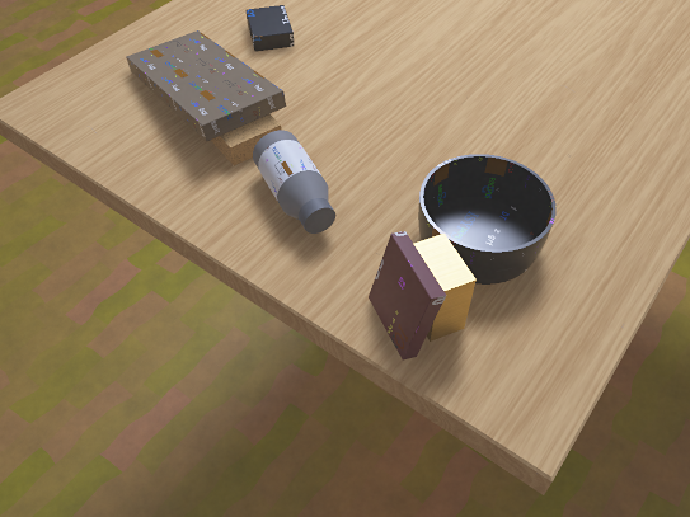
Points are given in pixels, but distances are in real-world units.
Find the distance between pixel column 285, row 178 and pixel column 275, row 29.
About 271mm.
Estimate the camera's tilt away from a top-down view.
About 39°.
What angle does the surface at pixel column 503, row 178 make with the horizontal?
About 86°.
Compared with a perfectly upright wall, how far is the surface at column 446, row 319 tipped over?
About 0°.
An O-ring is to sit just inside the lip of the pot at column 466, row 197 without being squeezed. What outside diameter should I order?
About 107mm.
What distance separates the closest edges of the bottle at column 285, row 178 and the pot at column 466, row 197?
About 71mm.
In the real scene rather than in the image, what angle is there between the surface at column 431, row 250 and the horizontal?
About 0°.
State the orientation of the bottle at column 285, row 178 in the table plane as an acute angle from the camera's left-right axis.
About 64°.
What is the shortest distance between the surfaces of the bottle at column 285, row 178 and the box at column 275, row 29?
About 193mm.
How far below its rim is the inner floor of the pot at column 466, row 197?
About 47mm.
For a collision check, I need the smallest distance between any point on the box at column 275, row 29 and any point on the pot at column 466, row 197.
About 290mm.
